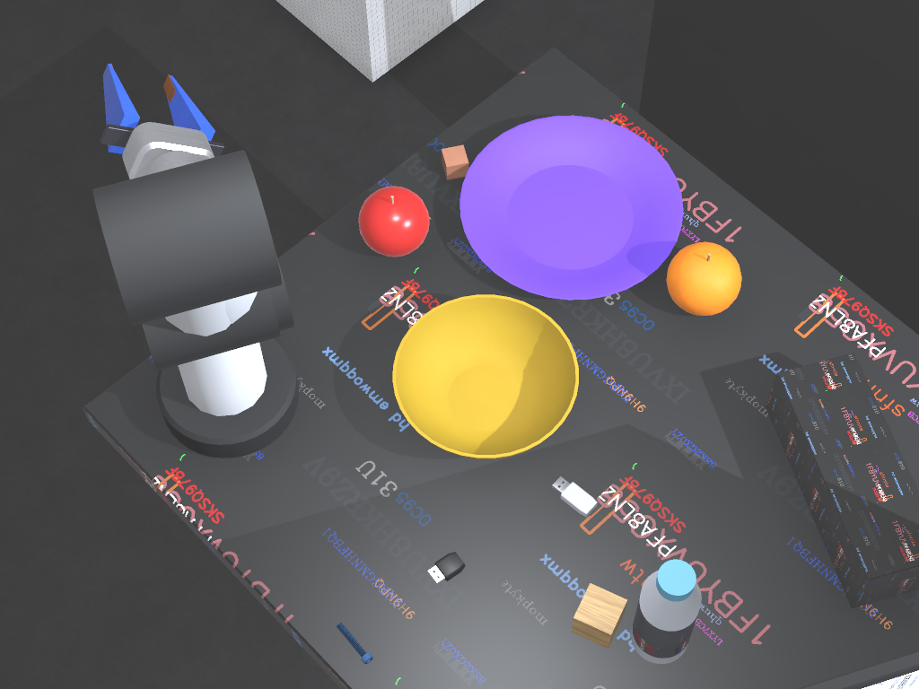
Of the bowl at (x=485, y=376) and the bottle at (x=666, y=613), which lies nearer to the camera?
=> The bottle.
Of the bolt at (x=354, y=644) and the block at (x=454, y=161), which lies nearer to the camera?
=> The bolt.
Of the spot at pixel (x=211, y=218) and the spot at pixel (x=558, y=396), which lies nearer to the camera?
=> The spot at pixel (x=211, y=218).
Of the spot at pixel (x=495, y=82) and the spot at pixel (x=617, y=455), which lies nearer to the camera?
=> The spot at pixel (x=617, y=455).
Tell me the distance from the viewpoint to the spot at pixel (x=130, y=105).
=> ~1.5m.
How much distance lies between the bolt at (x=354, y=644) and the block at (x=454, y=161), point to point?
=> ~0.5m.
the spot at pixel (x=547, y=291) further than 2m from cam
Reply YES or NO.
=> NO.
